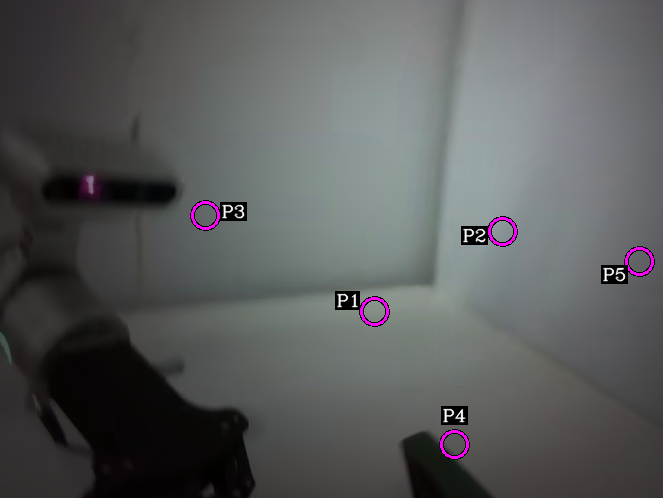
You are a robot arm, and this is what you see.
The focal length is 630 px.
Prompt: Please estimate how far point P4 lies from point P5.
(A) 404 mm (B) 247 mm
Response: (B) 247 mm

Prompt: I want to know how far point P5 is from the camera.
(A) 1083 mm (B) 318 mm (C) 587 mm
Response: (C) 587 mm

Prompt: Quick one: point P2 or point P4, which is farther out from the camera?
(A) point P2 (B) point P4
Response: (A) point P2

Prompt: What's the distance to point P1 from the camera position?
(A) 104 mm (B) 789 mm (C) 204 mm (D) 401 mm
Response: (B) 789 mm

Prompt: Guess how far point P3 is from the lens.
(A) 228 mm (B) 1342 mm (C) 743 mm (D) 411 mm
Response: (C) 743 mm

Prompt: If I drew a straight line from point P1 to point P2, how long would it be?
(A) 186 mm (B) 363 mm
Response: (A) 186 mm

